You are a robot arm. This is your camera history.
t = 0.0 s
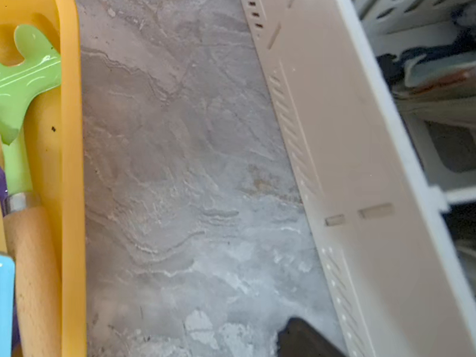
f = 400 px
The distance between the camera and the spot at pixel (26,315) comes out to 16.4 cm.
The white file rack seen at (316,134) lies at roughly 18.6 cm from the camera.
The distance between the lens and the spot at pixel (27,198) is 17.6 cm.
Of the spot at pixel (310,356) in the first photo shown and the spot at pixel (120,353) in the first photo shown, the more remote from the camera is the spot at pixel (120,353) in the first photo shown.
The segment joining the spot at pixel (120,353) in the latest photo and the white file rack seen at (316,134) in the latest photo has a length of 12.8 cm.
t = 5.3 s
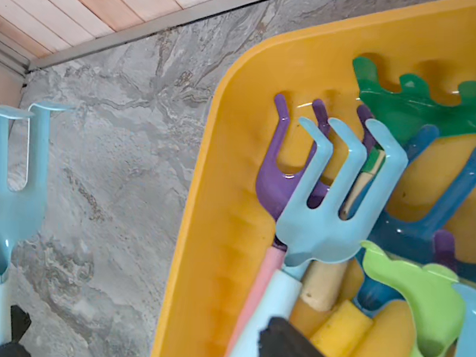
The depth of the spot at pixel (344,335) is 28.7 cm.
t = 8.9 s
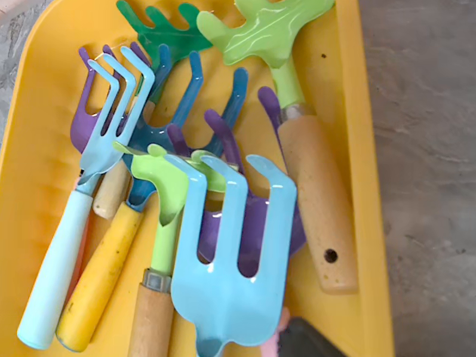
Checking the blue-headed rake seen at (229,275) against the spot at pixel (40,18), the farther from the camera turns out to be the spot at pixel (40,18).
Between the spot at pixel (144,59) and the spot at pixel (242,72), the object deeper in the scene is the spot at pixel (144,59).
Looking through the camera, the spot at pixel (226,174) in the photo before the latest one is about 32.3 cm away.
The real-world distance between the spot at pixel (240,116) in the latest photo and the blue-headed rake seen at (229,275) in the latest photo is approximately 9.7 cm.
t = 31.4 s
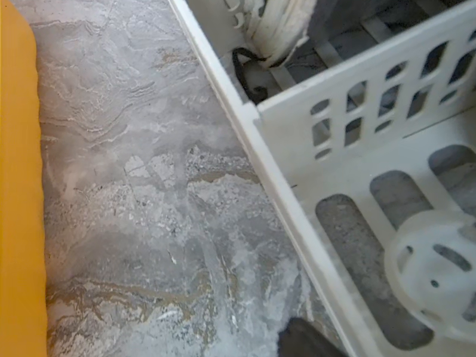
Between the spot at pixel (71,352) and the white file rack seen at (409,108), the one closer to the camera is the white file rack seen at (409,108).
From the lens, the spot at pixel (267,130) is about 15.1 cm away.
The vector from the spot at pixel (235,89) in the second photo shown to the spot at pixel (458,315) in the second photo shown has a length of 17.6 cm.
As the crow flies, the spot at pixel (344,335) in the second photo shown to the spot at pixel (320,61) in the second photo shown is 16.6 cm.
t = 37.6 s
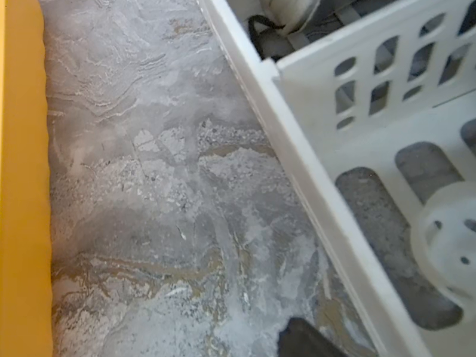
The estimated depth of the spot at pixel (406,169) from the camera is 19.8 cm.
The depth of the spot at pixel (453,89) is 19.1 cm.
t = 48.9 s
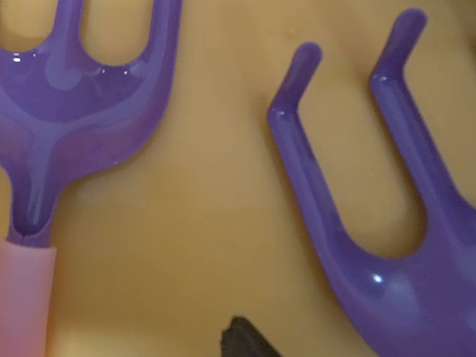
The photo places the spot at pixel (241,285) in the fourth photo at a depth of 21.3 cm.
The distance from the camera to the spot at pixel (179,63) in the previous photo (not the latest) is 24.0 cm.
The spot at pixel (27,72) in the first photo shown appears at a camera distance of 18.9 cm.
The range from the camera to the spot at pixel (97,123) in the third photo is 29.4 cm.
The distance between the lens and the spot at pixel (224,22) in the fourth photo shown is 21.7 cm.
